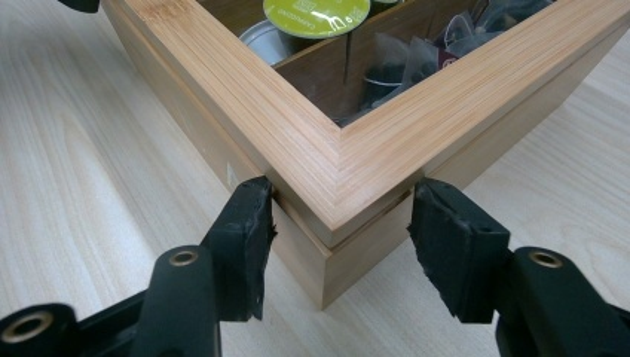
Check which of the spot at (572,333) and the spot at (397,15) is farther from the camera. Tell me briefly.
The spot at (397,15) is the farther one.
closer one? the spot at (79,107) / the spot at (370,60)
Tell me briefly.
The spot at (370,60) is nearer.
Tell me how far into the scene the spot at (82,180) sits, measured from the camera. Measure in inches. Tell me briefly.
I'd say 7.7 inches.
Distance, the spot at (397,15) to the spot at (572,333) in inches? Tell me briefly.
Around 6.4 inches.
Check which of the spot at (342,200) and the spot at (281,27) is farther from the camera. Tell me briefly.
It would be the spot at (281,27).
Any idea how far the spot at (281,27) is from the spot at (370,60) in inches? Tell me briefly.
roughly 2.1 inches
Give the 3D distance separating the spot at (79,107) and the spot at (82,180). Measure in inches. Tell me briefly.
~2.7 inches
